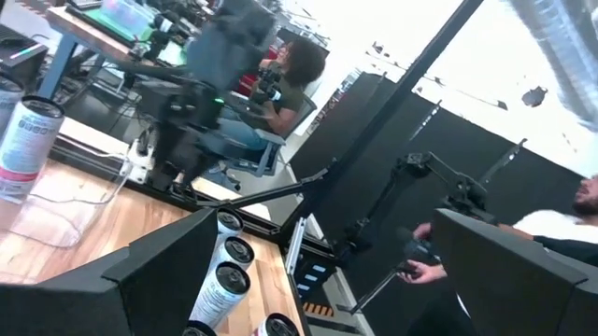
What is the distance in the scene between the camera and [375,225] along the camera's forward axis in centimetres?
92.7

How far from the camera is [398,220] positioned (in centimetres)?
249.4

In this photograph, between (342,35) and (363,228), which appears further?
(342,35)

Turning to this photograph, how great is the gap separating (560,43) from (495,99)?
0.968m

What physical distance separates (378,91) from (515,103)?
1626 mm

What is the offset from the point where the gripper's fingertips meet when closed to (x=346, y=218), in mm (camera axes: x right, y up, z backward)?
(416, -437, -2741)

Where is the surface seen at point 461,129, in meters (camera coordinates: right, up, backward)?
(1.295, 0.333, -2.434)

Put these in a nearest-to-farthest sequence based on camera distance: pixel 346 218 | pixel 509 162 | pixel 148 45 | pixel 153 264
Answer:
pixel 153 264 → pixel 148 45 → pixel 509 162 → pixel 346 218

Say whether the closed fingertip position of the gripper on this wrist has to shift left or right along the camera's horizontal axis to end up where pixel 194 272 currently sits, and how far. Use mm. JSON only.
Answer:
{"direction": "left", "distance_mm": 41}

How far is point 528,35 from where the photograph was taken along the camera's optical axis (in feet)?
8.873

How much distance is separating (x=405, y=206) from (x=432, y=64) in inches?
76.46

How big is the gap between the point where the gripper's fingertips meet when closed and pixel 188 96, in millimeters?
323

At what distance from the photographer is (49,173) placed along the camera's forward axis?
561mm

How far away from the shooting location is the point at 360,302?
243.3 cm

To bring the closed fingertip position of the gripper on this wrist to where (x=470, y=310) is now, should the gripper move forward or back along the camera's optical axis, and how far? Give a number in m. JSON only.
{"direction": "back", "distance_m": 0.022}

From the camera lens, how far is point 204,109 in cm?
39.1

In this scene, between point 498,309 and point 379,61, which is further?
point 379,61

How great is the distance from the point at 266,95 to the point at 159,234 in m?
1.855

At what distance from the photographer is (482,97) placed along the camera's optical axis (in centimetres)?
357.2

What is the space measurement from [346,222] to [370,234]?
1923 mm

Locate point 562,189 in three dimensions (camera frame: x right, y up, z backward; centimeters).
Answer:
(156.6, -11.7, -178.8)

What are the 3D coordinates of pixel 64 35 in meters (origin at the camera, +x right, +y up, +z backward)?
(-1.031, 0.589, -1.308)

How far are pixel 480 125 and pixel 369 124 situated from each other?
2016 millimetres

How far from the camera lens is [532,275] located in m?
0.066

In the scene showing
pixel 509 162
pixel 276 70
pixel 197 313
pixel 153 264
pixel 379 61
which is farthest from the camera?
pixel 379 61

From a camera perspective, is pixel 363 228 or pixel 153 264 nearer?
pixel 153 264

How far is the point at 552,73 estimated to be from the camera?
293.2cm
